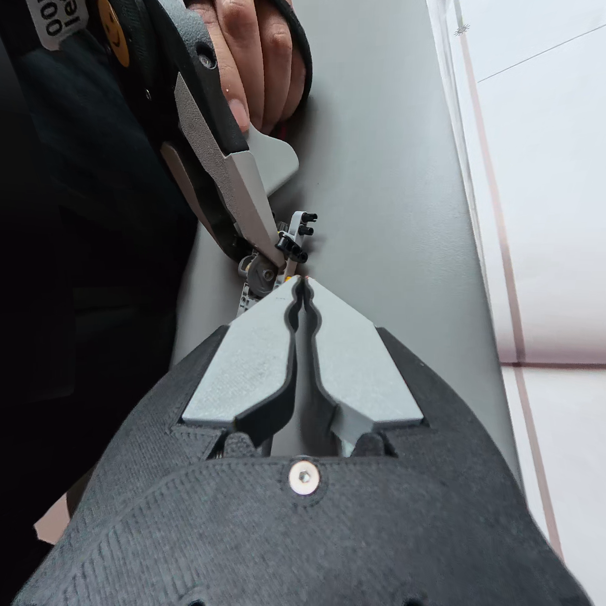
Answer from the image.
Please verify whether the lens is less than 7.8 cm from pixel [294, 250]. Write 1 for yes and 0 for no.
0
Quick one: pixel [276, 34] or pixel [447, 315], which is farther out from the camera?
pixel [276, 34]
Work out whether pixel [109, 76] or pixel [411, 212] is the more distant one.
pixel [109, 76]
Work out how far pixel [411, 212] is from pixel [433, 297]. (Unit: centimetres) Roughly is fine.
approximately 5 cm
